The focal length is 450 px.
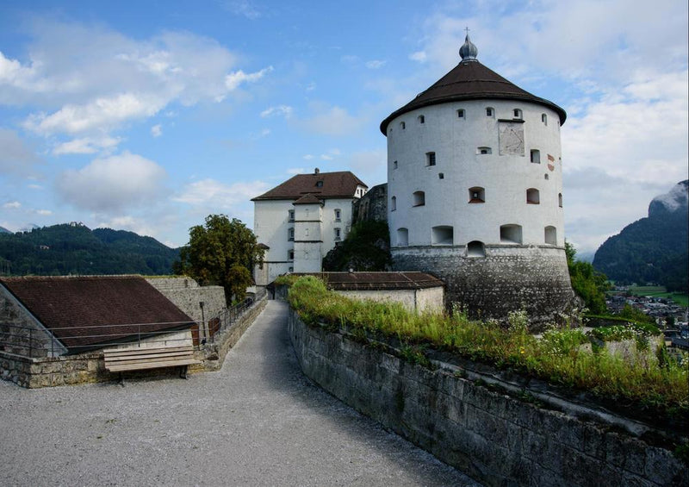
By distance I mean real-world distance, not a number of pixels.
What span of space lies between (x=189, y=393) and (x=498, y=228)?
834 inches

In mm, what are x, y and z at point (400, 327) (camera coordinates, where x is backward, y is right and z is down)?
(-7078, 885, 1311)

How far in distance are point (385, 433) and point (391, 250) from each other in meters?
23.8

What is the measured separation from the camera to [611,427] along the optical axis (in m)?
3.77

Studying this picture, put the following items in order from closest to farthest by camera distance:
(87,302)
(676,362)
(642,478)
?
(642,478)
(676,362)
(87,302)

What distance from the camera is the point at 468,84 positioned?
27.1 m

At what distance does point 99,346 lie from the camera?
35.4ft

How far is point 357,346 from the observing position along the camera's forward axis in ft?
25.6

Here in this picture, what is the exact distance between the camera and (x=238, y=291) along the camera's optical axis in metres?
29.8

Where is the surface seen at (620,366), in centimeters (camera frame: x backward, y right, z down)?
(-414, 254, 113)

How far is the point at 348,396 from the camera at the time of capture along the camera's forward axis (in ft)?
26.4

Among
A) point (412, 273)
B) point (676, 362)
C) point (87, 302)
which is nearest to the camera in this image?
point (676, 362)

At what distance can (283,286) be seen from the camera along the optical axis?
33.7 meters

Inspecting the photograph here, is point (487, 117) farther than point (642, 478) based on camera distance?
Yes

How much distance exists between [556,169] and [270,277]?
30.1 metres

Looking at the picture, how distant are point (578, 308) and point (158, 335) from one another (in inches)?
980

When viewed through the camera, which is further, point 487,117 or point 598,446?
point 487,117

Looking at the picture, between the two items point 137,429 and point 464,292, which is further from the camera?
point 464,292

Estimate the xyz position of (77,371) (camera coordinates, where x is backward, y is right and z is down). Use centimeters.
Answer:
(-914, -540, 258)

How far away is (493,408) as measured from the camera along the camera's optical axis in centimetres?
490

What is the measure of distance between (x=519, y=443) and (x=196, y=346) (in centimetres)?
816

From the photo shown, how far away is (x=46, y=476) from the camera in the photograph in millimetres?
5336

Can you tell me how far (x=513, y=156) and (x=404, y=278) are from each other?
9.88 metres
